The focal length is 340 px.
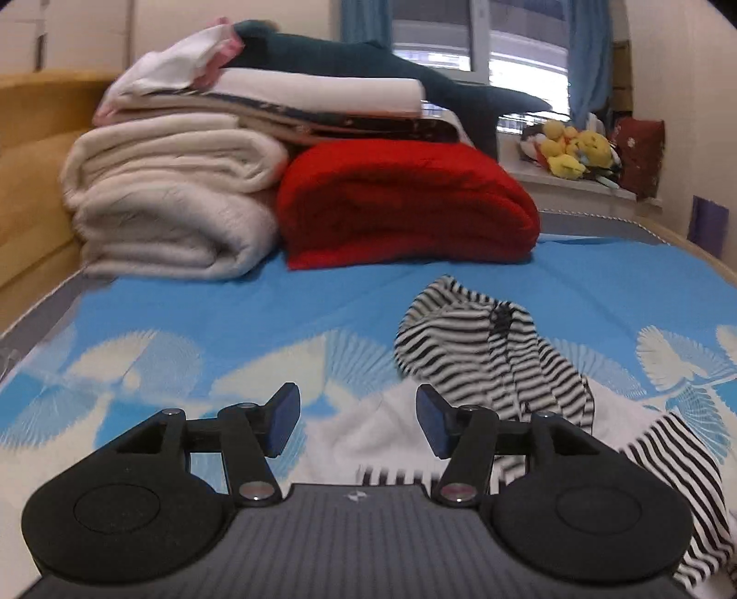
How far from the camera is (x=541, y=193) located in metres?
1.10

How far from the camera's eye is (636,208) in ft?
3.60

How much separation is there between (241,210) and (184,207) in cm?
12.1

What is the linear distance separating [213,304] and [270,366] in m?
0.23

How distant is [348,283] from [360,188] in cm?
18.0

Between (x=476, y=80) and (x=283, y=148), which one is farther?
(x=476, y=80)

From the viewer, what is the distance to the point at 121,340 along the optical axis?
481 mm

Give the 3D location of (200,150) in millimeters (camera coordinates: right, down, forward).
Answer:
(-344, -337, 626)

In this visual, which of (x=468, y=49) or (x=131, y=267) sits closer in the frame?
(x=131, y=267)

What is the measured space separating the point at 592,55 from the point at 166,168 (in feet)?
7.02

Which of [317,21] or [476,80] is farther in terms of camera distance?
[476,80]

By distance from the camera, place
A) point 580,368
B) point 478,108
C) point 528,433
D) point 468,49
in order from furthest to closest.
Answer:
point 468,49
point 478,108
point 580,368
point 528,433

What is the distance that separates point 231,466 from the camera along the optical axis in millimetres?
68

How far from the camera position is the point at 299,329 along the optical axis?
1.668 feet

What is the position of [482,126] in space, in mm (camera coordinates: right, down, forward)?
(316, -470, 766)

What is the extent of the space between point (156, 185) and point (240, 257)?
0.26 metres

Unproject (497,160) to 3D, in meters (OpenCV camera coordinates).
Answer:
(0.369, -0.398, 0.820)

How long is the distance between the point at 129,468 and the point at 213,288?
63.2 cm

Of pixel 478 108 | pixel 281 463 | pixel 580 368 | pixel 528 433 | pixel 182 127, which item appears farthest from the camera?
pixel 478 108

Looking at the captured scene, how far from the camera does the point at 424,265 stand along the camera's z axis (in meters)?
0.70

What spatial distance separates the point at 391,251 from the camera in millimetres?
698

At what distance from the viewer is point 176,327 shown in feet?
1.69

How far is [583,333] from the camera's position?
0.47 metres
